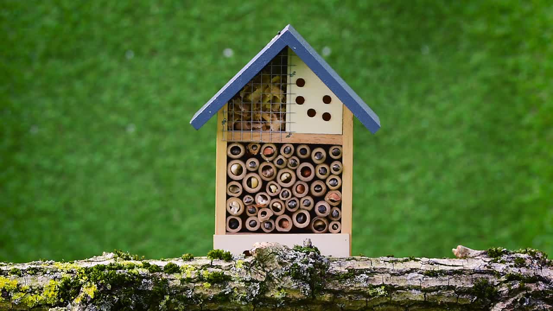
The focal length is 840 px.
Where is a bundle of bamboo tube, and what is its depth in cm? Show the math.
Location: (284, 188)
Endpoints: (227, 187), (340, 189)
Size in pixels = sqrt((340 - 227)^2 + (189 - 187)^2) = 113 px
Actual size: about 12.0 cm
Distance from the camera = focal length * actual size / size in pixels = 840 * 12.0 / 113 = 89.2 cm
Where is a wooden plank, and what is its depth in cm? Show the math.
Location: (347, 173)
Endpoints: (347, 108), (349, 250)
Size in pixels = sqrt((349 - 347)^2 + (250 - 108)^2) = 142 px
Actual size: about 15.1 cm
Distance from the camera = focal length * actual size / size in pixels = 840 * 15.1 / 142 = 89.3 cm
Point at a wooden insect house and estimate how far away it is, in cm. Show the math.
Location: (284, 149)
Endpoints: (281, 242), (290, 26)
Size in pixels = sqrt((290 - 281)^2 + (242 - 26)^2) = 216 px
Actual size: about 22.9 cm
Distance from the camera = focal length * actual size / size in pixels = 840 * 22.9 / 216 = 89.1 cm
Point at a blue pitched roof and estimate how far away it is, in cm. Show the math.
Location: (309, 61)
Endpoints: (230, 80), (377, 116)
Size in pixels = sqrt((377 - 230)^2 + (116 - 80)^2) = 151 px
Actual size: about 15.5 cm
Distance from the camera = focal length * actual size / size in pixels = 840 * 15.5 / 151 = 86.2 cm
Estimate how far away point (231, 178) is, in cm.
89.0
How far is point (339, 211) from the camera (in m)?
0.90
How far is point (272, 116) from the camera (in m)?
0.89
